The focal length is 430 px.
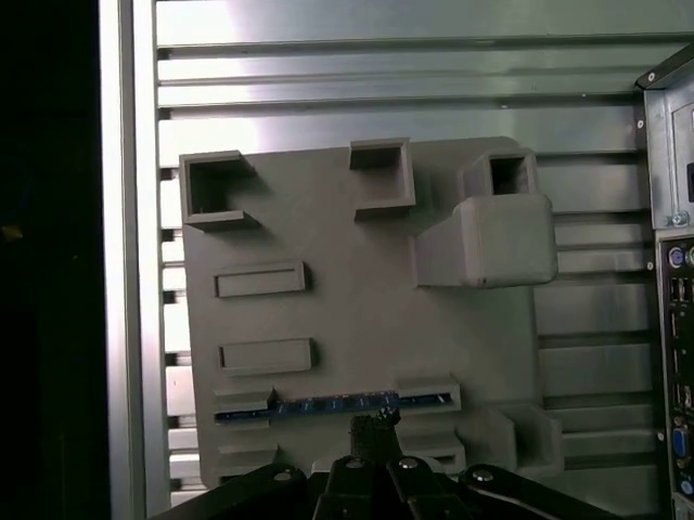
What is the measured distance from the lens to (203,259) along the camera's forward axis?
0.269 m

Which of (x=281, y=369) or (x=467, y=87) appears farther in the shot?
(x=467, y=87)

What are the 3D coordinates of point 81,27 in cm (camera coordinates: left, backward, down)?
(67.4, -108.6, -61.0)

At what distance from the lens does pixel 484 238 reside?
133mm

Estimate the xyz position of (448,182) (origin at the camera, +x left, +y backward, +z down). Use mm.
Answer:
(-65, -273, -53)

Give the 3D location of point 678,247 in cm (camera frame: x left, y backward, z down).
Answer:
(-19.9, -25.4, -1.1)

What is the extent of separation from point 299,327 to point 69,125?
112.2 centimetres

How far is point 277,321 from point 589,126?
242 mm

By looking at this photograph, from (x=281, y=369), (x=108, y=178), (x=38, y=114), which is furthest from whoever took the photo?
(x=38, y=114)

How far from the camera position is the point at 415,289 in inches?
10.63

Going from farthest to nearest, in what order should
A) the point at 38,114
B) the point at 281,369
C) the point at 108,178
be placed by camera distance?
the point at 38,114
the point at 108,178
the point at 281,369

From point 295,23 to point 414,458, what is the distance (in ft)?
0.897

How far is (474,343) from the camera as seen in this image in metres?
0.271

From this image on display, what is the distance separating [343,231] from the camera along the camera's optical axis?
0.884 feet

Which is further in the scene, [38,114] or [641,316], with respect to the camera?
[38,114]

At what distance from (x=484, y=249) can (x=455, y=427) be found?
0.175 meters

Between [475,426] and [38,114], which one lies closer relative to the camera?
[475,426]

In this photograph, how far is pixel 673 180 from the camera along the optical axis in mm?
268

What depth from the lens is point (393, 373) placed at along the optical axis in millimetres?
269

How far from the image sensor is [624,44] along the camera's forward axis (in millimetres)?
286

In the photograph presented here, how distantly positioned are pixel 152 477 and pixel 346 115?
0.263 meters

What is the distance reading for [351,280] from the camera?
26.9cm

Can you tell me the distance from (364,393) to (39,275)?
111.6 centimetres
